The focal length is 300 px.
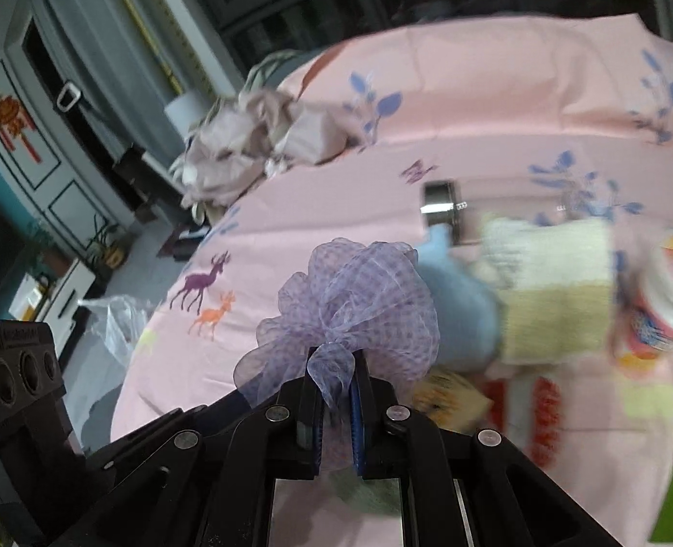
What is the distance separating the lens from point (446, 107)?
0.435 m

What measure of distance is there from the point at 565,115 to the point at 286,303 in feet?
1.776

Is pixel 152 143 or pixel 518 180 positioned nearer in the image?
pixel 518 180

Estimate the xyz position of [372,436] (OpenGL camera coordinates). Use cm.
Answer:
(1.0, -4.4, -7.1)

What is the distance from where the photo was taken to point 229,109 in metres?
0.486

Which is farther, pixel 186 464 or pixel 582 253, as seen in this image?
pixel 582 253

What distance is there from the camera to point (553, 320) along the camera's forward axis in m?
0.150

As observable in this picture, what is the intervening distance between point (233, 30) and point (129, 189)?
1.582 metres

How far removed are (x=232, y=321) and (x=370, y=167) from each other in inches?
11.97

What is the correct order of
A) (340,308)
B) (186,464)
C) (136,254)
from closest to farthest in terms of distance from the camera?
(186,464) < (340,308) < (136,254)

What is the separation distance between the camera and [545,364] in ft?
0.537

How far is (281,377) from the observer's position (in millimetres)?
131

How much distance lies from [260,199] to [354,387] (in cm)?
46.7

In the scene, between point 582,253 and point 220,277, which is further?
point 220,277

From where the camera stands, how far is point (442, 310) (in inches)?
6.69

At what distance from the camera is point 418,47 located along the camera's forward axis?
40.1 centimetres

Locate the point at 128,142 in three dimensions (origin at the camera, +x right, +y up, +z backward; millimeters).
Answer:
(-1069, 684, -1159)

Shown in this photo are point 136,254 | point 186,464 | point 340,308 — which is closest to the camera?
point 186,464

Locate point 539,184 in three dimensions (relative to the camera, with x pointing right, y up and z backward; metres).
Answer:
(0.249, 0.110, -0.294)

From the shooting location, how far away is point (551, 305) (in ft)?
0.489

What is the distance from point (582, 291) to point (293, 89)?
58.2 cm

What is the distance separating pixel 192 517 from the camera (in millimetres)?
44

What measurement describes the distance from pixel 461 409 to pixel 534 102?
19.45 inches
